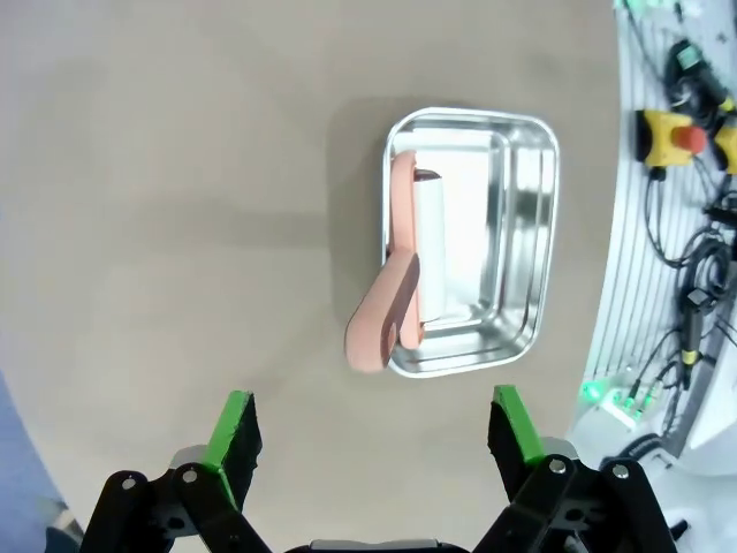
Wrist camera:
(1) What's the range from the camera to point <167, 265>? Roughly is fine. Say it as you would aloud.
Solution: Twenty-nine centimetres
(2) What's the range from the camera to point <57, 175>? Roughly is fine. Say it as you would aloud.
Solution: Twenty-four centimetres
(3) What's the range from the camera to point <614, 381>? Roughly is fine. Say it as you would aloud.
Solution: Sixty-three centimetres
(4) What's the range from the camera to point <559, 379>? Roughly is fine. Say it as you would aloud.
Solution: Forty-one centimetres
(5) What's the range from the camera to point <691, 419>? Roughly is fine. Say it as you would aloud.
Solution: Seventy-five centimetres
(6) What's the range from the camera to point <84, 522>? Roughly is fine. Say it as you would aloud.
Solution: Thirty-five centimetres
